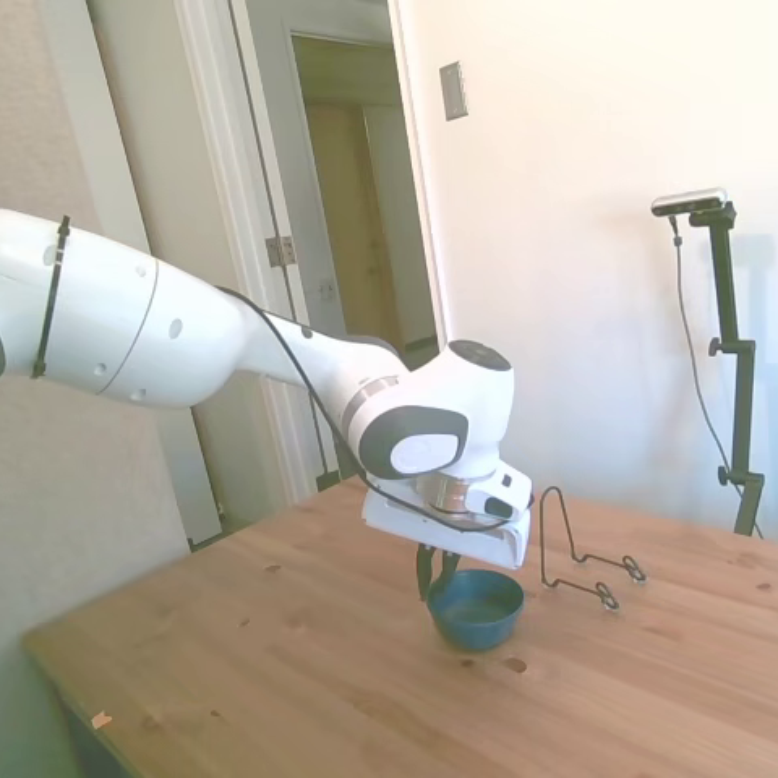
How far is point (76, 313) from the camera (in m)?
0.408
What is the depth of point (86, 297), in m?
0.410
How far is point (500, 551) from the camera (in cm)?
73.2
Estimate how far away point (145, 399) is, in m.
0.462
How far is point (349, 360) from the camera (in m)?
0.661
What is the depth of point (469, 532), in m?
0.731
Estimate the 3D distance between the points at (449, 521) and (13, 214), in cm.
49.4
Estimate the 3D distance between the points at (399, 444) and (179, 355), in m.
0.211
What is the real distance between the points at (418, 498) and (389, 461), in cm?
14.2
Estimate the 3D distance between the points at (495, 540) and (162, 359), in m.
0.417
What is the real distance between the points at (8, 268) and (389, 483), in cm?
42.7
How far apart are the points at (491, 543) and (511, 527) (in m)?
0.041
